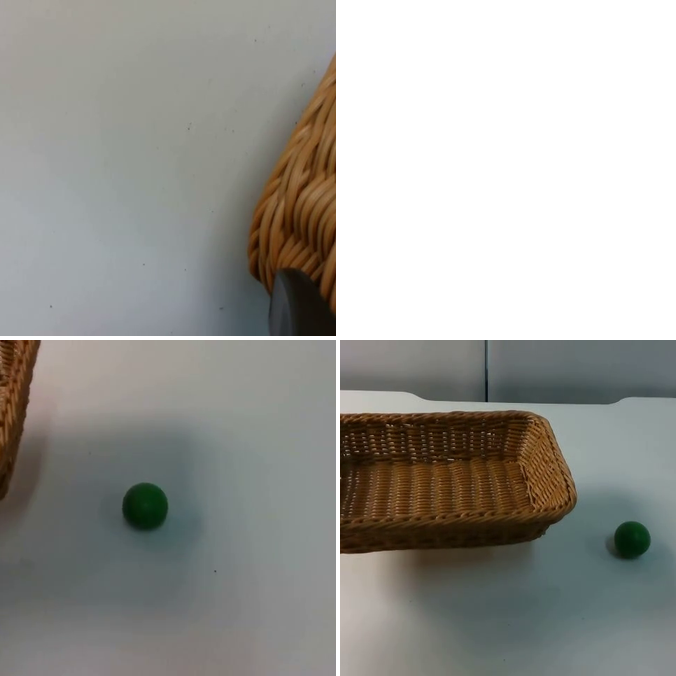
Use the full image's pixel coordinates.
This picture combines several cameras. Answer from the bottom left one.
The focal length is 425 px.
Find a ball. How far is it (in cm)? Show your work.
Location: (146, 505)
Edge pixels: (145, 483), (145, 530)
Apparent size = 530 - 483 = 47 px
True size: about 4.6 cm
Depth = focal length * true size / apparent size = 425 * 4.6 / 47 = 41.6 cm
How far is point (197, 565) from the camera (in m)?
0.41
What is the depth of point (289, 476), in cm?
45.6
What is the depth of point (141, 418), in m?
0.50
